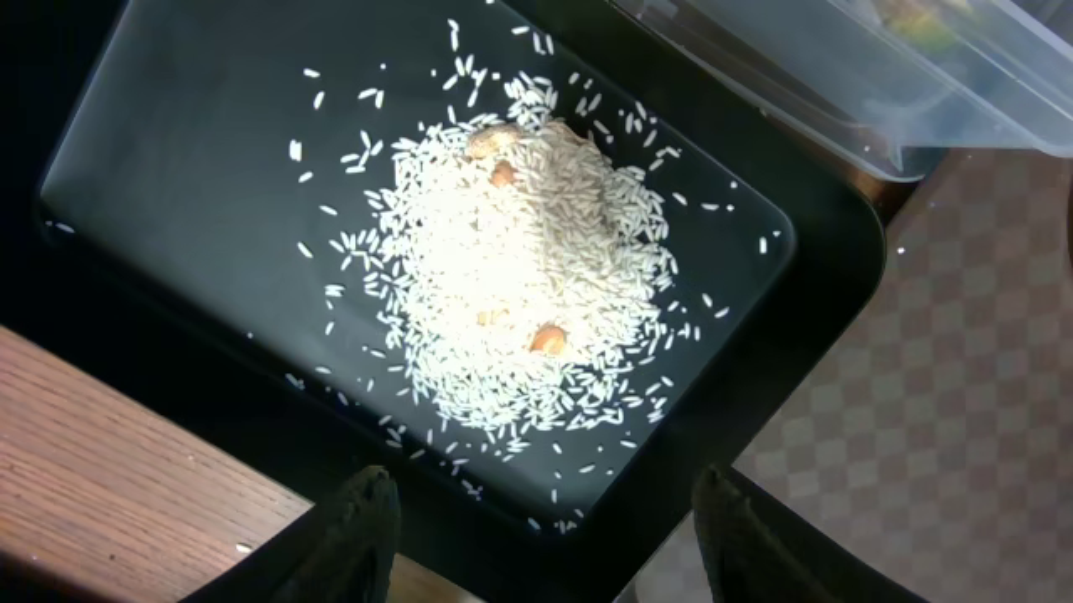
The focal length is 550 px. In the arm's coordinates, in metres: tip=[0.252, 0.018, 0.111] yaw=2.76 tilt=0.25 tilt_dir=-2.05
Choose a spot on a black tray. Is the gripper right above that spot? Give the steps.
Black tray: pixel (79, 309)
Spot straight below the gripper: (530, 329)
Offset right in the image ≈ -0.161 m
Offset up in the image ≈ 0.010 m
Image right, in the arm's axes = (cos(yaw), sin(yaw)) = (cos(2.76), sin(2.76)) = (-0.928, 0.372)
Image up, in the arm's axes = (-sin(yaw), cos(yaw)) = (-0.372, -0.928)
Move = offset right · image right + offset up · image up = -0.161 · (-0.928, 0.372) + 0.010 · (-0.372, -0.928) = (0.146, -0.069) m
Goal = tip + move = (0.252, 0.018) + (0.146, -0.069) = (0.398, -0.051) m
Distance to move = √(0.146² + (-0.069)²) = 0.161 m
Lined up (within 0.02 m)? 0.161 ≥ 0.02, so no
